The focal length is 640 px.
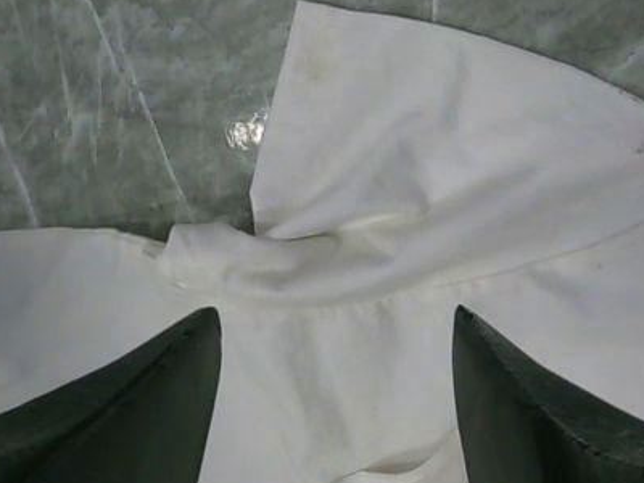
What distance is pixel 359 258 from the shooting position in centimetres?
25.6

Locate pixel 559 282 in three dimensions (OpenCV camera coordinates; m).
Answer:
(0.092, 0.016, 0.239)

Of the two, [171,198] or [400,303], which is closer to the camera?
[400,303]

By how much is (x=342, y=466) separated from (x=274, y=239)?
0.419ft

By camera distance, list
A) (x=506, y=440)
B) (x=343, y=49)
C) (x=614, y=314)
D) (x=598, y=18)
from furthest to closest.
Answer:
(x=343, y=49) > (x=614, y=314) > (x=598, y=18) > (x=506, y=440)

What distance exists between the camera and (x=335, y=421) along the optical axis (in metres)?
0.308

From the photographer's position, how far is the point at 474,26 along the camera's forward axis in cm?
23.1

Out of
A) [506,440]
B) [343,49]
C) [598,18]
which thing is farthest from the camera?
[343,49]

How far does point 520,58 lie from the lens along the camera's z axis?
0.225 metres

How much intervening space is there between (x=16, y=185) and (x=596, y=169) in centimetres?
31.1

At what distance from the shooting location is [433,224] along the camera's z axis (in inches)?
9.97

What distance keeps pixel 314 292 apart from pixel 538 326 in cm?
9.1

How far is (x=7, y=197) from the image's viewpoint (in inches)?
14.87

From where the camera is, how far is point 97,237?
0.349m

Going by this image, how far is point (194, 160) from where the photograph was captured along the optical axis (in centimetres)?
30.7

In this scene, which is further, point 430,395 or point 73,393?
point 430,395

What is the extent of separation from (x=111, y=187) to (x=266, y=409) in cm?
14.1

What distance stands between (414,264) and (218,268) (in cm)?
8.1

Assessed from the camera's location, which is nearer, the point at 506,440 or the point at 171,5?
the point at 506,440

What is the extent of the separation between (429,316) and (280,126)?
10.3cm

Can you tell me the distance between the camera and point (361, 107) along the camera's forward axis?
256 millimetres

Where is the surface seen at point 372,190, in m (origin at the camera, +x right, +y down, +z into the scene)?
(0.021, -0.021, 0.263)

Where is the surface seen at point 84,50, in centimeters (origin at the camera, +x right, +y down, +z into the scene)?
(-11.8, -9.5, 32.1)
